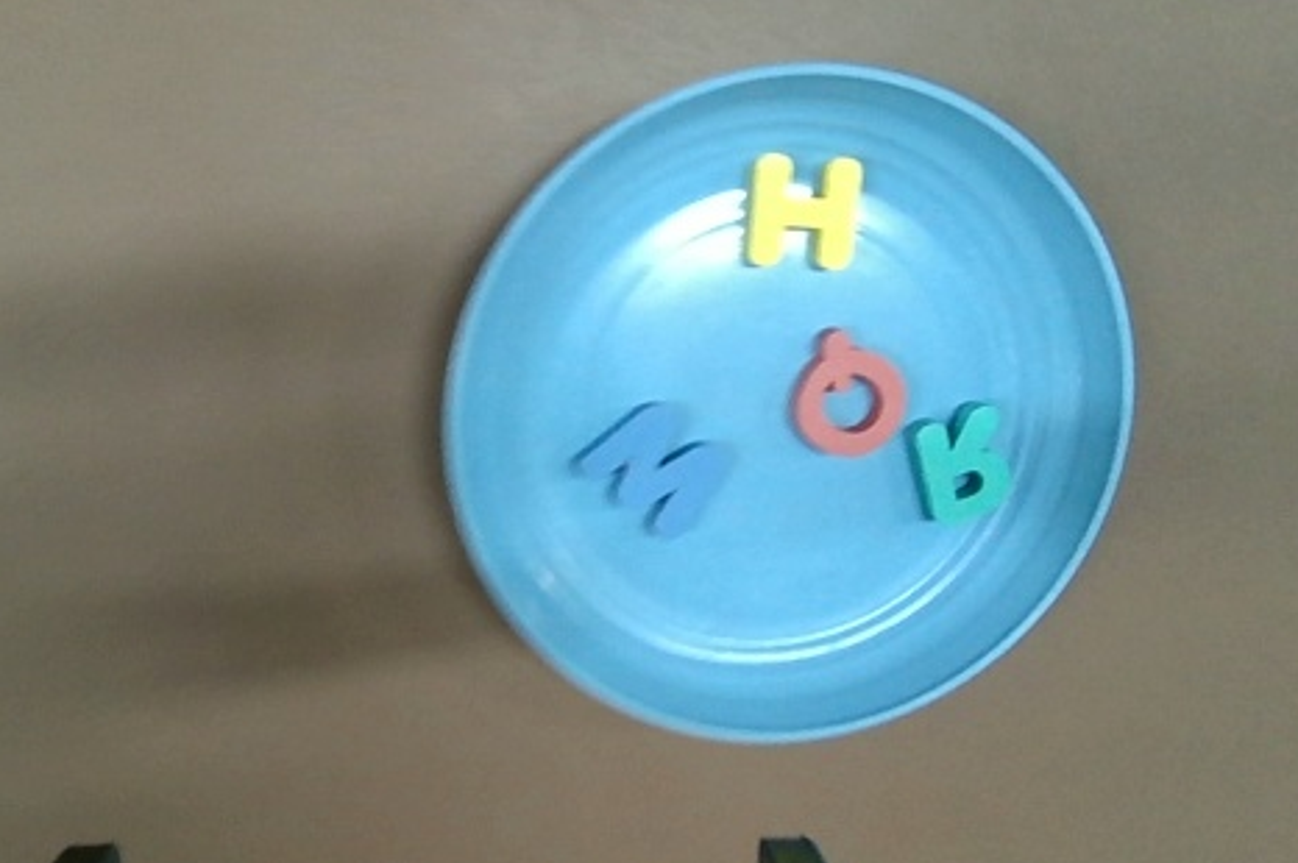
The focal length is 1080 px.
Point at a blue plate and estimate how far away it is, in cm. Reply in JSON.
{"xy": [767, 527], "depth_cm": 33.6}
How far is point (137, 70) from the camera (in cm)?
30.2
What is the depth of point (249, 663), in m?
0.35
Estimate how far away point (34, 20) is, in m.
0.30
